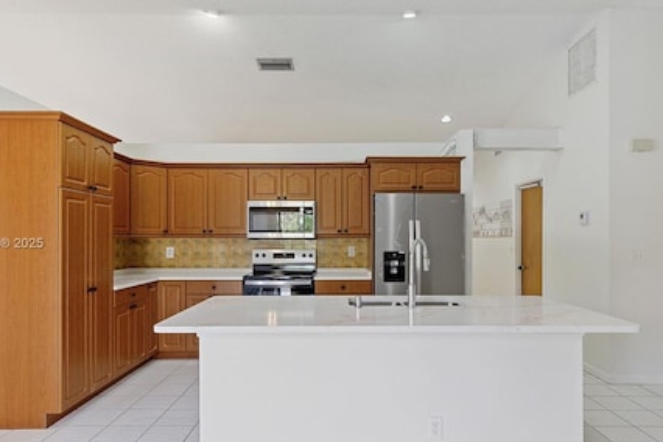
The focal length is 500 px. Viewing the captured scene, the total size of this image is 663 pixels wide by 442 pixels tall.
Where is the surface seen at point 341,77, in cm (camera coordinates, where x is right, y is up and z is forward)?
(11, 148, 526)

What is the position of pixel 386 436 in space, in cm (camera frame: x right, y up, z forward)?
(29, -113, 257)

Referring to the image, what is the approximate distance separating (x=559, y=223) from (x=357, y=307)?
10.2 feet

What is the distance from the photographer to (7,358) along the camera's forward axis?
136 inches

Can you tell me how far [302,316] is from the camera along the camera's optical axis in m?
2.69

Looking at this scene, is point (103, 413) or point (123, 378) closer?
point (103, 413)

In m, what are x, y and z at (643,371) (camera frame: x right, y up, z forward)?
(2.66, -1.28, 4.16)

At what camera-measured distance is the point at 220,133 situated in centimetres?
636

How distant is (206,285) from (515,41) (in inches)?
158

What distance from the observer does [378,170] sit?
219 inches

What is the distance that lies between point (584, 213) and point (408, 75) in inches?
87.0

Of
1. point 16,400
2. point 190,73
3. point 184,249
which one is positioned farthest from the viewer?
point 184,249

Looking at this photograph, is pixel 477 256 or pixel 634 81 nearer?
pixel 634 81

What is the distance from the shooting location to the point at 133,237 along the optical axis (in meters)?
6.07

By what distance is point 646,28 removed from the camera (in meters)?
4.25

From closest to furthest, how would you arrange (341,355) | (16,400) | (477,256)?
(341,355), (16,400), (477,256)

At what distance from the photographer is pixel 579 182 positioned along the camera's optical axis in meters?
4.71

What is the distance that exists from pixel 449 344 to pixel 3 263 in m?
3.02

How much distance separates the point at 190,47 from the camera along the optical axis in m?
4.64

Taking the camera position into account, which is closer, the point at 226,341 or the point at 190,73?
the point at 226,341

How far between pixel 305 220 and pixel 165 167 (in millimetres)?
1758

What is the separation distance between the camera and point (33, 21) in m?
4.15

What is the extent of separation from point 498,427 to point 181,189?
4.58m
